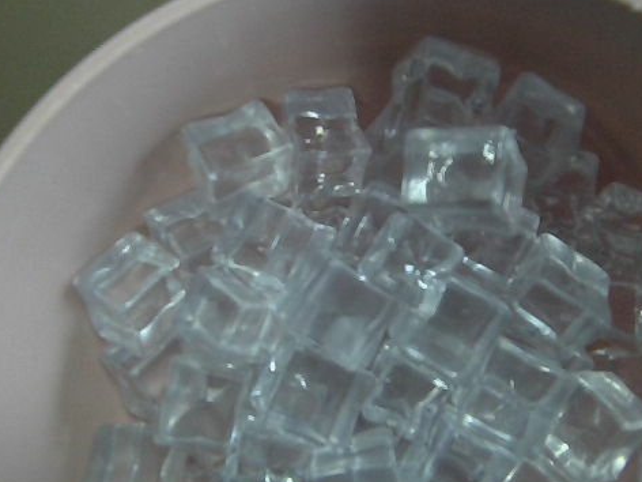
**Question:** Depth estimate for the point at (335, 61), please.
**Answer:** approx. 15.9 cm

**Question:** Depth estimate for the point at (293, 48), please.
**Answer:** approx. 14.5 cm

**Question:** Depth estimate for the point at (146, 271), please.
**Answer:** approx. 17.2 cm

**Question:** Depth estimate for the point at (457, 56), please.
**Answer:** approx. 15.4 cm

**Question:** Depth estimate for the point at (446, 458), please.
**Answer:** approx. 16.4 cm

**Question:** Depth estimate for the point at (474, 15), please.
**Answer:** approx. 13.5 cm

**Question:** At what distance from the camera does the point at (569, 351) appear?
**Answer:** approx. 16.6 cm

